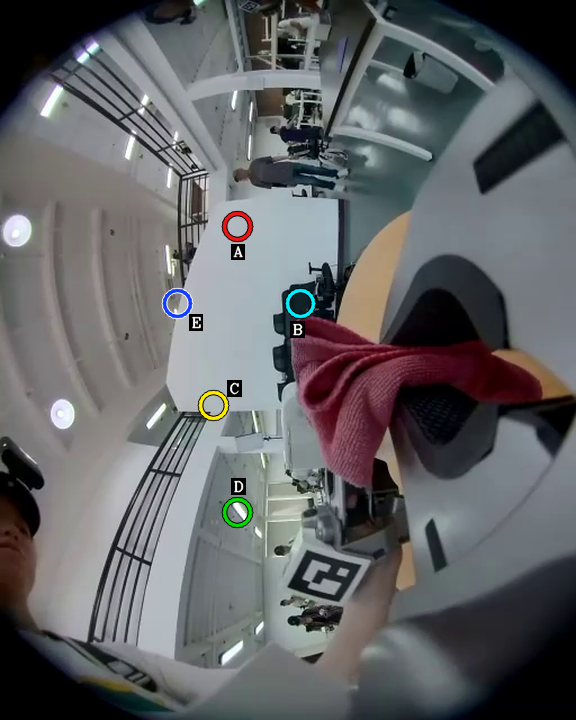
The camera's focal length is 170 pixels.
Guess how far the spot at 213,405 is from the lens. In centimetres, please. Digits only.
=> 365
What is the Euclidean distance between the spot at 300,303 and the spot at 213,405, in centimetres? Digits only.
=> 296
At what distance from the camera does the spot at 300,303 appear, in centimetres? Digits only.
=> 259
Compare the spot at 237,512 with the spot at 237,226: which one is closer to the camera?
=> spot at 237,226
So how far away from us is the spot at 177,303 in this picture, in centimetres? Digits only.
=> 640
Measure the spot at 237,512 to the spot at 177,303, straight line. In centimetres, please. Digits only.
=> 797
